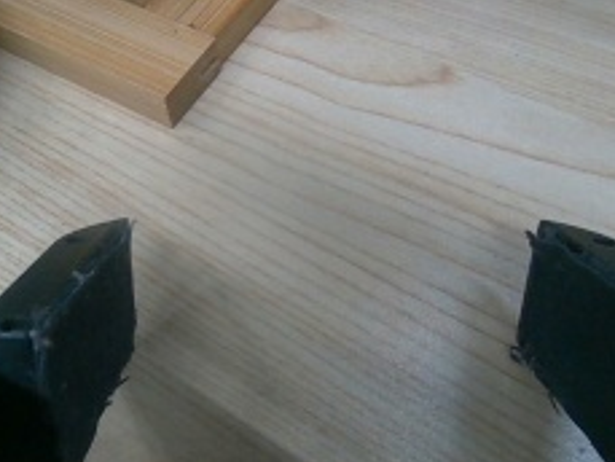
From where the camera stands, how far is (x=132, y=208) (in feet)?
0.386

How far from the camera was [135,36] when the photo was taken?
127 mm

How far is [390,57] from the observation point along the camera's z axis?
0.459 feet

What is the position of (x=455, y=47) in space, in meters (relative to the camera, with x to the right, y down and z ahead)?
(0.035, -0.044, 0.142)

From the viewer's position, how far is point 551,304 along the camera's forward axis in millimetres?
85

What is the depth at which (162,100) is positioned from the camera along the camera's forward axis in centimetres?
12.1

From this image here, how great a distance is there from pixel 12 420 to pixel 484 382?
0.247ft

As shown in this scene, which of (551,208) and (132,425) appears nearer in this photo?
(132,425)

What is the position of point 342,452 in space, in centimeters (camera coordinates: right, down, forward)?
(0.6, 3.6, 9.6)

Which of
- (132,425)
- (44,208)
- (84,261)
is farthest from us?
(44,208)

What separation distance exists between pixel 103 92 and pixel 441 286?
3.34 inches

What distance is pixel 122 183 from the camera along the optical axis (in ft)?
0.395

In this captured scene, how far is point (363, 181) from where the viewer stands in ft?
0.402

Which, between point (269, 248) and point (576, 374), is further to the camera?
point (269, 248)

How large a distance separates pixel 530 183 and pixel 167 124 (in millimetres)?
78

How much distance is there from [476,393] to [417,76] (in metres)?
0.073

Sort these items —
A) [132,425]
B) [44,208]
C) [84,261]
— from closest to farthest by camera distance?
[84,261] → [132,425] → [44,208]

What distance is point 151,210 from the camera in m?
0.117

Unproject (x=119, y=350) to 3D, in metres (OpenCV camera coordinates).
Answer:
(-0.028, 0.018, 0.086)

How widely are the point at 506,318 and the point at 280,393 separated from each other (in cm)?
4.3

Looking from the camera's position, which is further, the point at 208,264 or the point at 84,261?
the point at 208,264

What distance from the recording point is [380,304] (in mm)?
109

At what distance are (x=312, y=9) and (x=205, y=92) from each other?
0.123 feet
